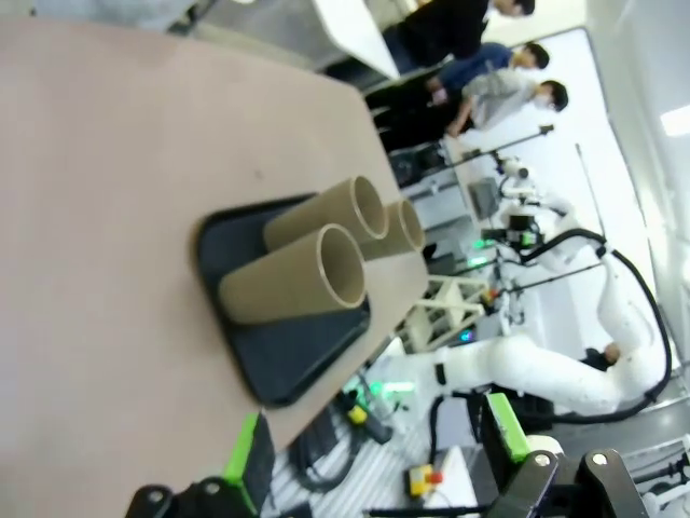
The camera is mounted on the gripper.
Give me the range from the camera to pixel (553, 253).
0.861 metres, roughly.
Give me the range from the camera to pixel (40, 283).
0.274 metres, roughly.
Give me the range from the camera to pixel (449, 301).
2.039 metres, roughly.
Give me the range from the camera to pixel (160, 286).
0.390 metres, roughly.
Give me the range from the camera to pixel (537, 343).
2.133 metres, roughly.
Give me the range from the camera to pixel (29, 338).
0.253 metres, roughly.
